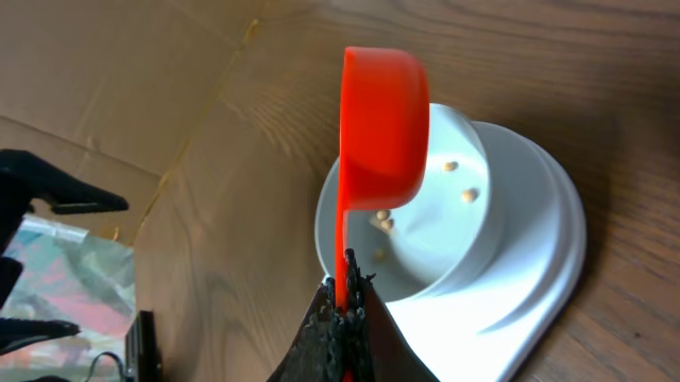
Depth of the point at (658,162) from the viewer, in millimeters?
183 millimeters from the camera.
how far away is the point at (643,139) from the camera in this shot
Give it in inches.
Maybe 7.5 inches.
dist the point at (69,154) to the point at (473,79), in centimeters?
That's roughly 88.3 centimeters.
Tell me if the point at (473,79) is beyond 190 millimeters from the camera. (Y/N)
Y
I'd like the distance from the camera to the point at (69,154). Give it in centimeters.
Roughly 78.7 centimeters from the viewpoint.
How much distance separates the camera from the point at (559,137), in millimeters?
224 millimeters from the camera.
